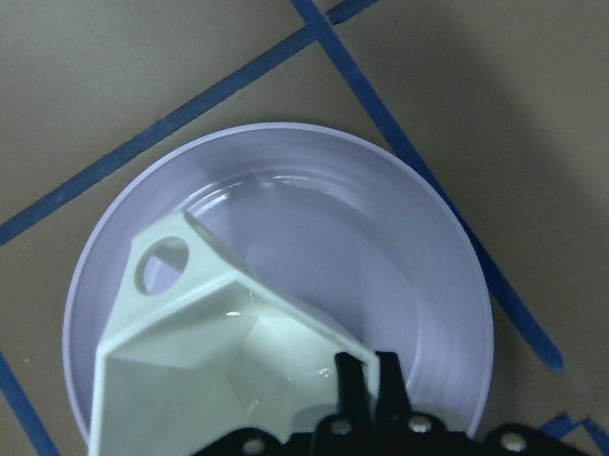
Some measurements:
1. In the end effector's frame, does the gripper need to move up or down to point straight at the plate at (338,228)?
up
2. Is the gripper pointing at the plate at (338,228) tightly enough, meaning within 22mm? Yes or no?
No.
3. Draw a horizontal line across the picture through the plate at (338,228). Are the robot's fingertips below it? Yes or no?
Yes.
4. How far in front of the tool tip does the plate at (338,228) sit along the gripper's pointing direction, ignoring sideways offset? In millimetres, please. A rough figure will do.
97
